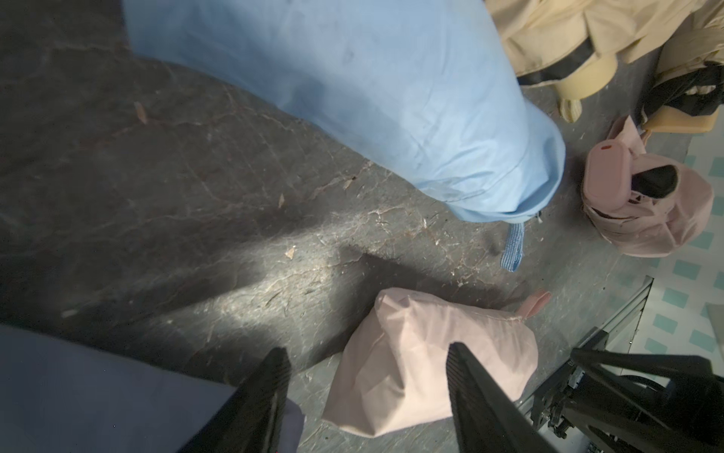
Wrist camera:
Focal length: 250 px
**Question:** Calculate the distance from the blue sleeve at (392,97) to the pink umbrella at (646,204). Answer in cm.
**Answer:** Around 25.8 centimetres.

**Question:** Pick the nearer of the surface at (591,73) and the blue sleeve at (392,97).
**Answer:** The blue sleeve at (392,97) is nearer the lens.

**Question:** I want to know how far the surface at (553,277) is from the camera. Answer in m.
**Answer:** That's 0.275 metres.

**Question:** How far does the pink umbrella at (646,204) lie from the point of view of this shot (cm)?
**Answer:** Its depth is about 20.6 centimetres.

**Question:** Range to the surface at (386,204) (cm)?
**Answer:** Maybe 14.1 centimetres.

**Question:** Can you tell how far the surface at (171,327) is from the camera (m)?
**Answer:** The surface at (171,327) sits about 0.103 metres away.

